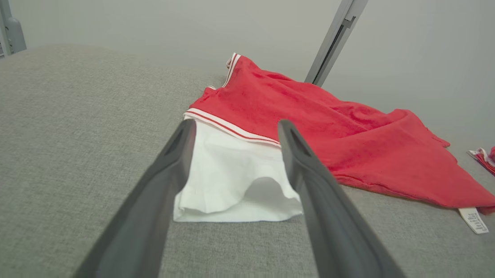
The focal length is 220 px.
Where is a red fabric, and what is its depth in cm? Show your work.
Location: (386, 158)
Edges: (204, 91), (474, 179)
Size in pixels = sqrt((474 - 204)^2 + (179 - 91)^2) = 284 px
True size ≈ 39.2 cm
Depth = focal length * true size / size in pixels = 220 * 39.2 / 284 = 30.4 cm
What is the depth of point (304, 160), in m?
0.079
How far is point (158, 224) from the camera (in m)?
0.063
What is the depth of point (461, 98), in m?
0.734
